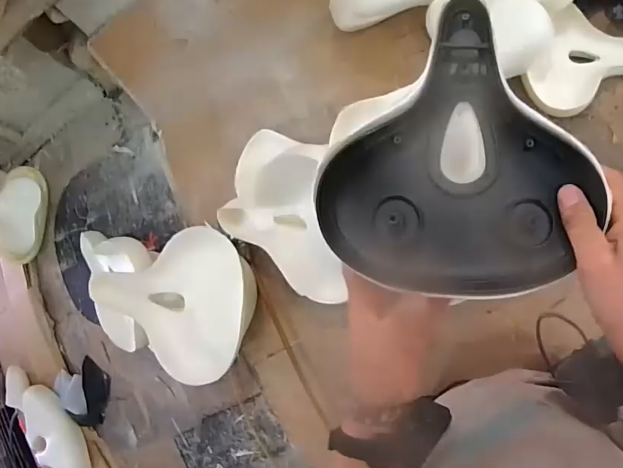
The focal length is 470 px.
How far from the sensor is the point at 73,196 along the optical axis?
965 mm

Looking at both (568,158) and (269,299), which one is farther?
(269,299)

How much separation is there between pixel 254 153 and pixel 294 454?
52.6 cm

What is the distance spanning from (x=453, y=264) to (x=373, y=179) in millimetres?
89

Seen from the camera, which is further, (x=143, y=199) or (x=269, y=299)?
(x=143, y=199)

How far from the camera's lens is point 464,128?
0.350m

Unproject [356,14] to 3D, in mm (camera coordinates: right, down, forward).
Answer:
(55, -327, 643)

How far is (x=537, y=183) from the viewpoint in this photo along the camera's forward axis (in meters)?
0.321

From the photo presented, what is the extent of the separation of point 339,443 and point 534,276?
0.217 meters

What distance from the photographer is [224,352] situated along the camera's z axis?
0.657m

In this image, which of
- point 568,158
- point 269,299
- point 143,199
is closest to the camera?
point 568,158

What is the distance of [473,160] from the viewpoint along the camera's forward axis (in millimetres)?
344

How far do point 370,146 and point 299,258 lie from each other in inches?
13.42

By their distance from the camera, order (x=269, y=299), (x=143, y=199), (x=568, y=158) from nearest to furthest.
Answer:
(x=568, y=158), (x=269, y=299), (x=143, y=199)

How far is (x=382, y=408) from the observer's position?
0.346 metres

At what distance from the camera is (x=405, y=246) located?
1.133 ft

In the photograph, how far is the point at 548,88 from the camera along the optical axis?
2.194ft

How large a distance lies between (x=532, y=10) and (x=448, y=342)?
53.9 cm

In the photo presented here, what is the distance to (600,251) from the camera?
0.923ft

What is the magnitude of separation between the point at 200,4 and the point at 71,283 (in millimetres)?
628

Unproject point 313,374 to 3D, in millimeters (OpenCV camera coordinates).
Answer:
(-5, 234, 761)

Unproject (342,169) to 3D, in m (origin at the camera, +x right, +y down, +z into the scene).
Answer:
(0.024, -0.049, 0.352)
